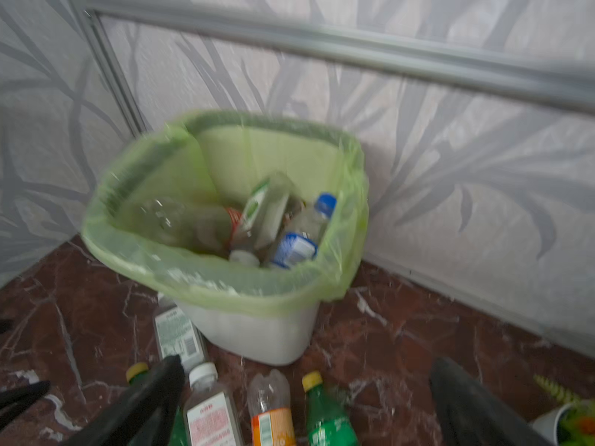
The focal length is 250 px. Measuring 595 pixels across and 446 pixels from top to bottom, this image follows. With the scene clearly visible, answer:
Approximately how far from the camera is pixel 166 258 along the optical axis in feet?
0.66

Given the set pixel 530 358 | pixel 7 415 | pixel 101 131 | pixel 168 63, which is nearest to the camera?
pixel 7 415

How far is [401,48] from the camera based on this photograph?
327mm

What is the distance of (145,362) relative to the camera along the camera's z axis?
0.44 m

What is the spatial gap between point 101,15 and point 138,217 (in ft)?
1.72

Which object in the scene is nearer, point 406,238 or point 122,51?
point 406,238

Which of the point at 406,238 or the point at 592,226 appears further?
the point at 406,238

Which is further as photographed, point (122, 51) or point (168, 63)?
point (122, 51)

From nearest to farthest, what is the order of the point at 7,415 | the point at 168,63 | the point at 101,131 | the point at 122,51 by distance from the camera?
the point at 7,415, the point at 168,63, the point at 122,51, the point at 101,131

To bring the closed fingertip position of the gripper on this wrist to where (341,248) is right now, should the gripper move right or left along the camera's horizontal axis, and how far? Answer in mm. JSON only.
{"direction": "right", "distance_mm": 36}

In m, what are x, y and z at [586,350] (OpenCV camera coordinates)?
(0.527, 0.217, 0.443)

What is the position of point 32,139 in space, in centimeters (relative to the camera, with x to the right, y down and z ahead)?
(-56.6, -16.7, 55.3)

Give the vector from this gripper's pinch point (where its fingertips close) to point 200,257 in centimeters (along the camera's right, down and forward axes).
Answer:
(-8.0, -2.5, 11.2)

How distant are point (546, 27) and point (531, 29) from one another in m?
0.01

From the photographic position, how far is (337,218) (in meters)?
0.23

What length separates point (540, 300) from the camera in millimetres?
468

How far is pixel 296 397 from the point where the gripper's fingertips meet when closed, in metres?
0.37

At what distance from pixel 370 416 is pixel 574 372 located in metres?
0.37

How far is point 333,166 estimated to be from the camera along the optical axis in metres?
0.36

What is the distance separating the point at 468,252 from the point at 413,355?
213mm

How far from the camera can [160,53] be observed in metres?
0.54

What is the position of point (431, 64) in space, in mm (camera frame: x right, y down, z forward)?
(171, -190, 318)

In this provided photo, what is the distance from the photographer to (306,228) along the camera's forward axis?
31.7 centimetres

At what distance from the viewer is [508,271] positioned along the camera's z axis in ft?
1.52

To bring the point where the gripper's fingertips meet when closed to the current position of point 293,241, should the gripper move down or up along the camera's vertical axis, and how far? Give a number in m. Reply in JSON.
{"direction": "up", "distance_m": 0.031}

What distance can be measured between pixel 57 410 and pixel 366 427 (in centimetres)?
47.6

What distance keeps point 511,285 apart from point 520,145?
27.8 centimetres
